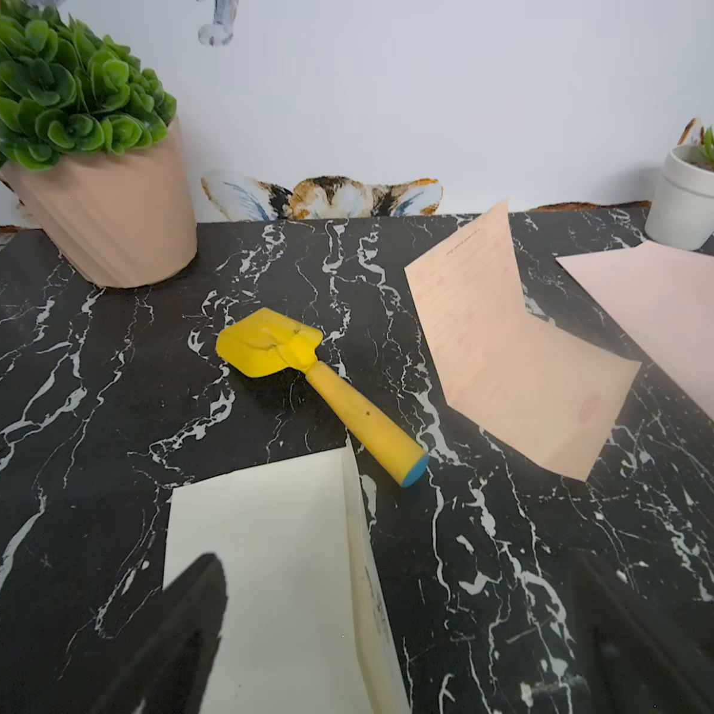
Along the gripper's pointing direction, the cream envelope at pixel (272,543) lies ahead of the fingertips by 9.3 centimeters.
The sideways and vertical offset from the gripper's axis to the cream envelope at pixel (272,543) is 7.1 centimeters left and 10.7 centimeters down.
